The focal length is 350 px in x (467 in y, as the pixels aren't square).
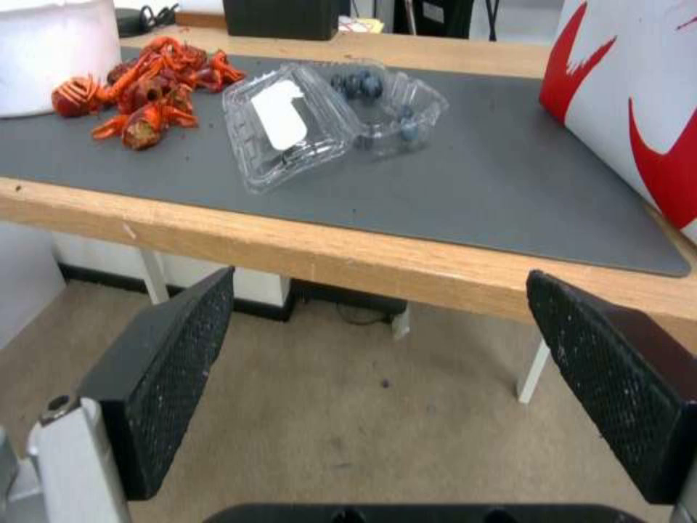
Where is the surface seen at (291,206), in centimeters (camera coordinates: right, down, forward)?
(-4.9, -3.5, 29.2)

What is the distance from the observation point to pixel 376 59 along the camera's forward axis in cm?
63.5

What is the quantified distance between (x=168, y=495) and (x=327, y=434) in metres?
0.427

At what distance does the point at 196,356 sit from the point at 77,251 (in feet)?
5.337

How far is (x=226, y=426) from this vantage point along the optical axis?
1.025 metres

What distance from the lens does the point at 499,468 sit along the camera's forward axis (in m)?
0.956

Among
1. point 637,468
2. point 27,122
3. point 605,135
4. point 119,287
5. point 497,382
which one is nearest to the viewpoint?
point 637,468

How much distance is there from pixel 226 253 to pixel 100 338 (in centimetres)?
127.1

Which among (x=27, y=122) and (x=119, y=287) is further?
(x=119, y=287)

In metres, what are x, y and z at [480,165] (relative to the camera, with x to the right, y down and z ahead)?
(0.128, -0.073, 0.349)

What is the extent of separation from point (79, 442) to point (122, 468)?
1.2cm

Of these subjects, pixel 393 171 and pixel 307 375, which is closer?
pixel 393 171

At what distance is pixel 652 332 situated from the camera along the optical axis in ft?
0.270

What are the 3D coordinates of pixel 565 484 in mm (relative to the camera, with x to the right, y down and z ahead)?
(573, 445, 937)

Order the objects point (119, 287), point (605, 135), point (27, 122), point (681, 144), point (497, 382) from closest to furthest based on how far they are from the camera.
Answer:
point (681, 144), point (605, 135), point (27, 122), point (497, 382), point (119, 287)

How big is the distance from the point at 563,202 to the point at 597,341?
0.255 metres

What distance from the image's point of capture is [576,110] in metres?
0.385

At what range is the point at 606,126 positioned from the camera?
340mm

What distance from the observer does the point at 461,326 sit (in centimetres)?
128.8

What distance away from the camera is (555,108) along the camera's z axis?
0.427 metres

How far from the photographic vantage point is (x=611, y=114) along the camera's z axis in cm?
32.9

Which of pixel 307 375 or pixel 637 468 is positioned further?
pixel 307 375

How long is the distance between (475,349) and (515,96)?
84.9 cm
